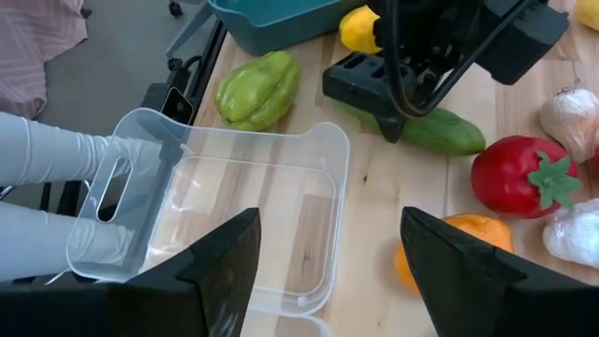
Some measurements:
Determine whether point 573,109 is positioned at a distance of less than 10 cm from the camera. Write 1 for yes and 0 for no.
0
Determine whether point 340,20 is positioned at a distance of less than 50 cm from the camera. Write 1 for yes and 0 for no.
1
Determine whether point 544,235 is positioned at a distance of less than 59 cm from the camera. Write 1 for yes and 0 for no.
1
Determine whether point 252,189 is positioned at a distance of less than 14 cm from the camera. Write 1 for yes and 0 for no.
0
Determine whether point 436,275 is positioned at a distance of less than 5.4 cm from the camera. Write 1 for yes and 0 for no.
0
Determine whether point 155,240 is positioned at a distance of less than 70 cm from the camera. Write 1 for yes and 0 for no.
1
